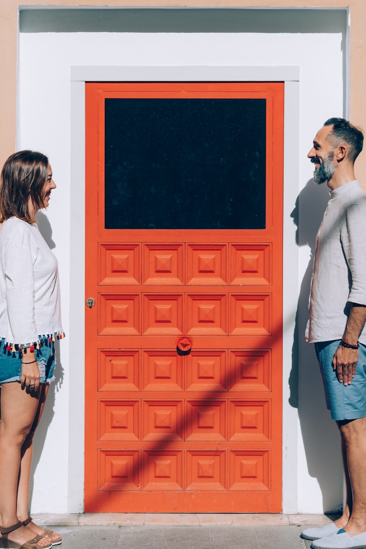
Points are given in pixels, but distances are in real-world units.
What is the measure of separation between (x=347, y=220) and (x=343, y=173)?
289 millimetres

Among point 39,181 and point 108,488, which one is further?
point 108,488

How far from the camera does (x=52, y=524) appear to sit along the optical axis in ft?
14.5

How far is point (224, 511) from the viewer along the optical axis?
4563 mm

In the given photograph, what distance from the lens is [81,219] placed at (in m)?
4.42

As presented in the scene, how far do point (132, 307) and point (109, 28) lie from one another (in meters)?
1.59

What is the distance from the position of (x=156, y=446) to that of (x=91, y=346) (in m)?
0.68

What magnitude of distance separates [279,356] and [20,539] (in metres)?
1.66

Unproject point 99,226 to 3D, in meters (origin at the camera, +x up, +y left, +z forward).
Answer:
(0.27, 0.47, 4.41)

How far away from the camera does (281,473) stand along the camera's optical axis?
14.9 ft

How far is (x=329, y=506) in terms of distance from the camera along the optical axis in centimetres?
455

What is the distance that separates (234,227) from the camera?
4.41 metres

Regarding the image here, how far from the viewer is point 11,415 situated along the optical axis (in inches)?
156

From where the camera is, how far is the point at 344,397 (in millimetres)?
3923

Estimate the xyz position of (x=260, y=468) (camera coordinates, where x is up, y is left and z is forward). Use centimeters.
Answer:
(-110, -45, 456)

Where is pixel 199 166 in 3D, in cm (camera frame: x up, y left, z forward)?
(61, -9, 439)

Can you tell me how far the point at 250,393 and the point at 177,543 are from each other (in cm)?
88

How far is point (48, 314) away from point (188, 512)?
1.49 metres

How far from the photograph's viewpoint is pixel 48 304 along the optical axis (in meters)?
3.95
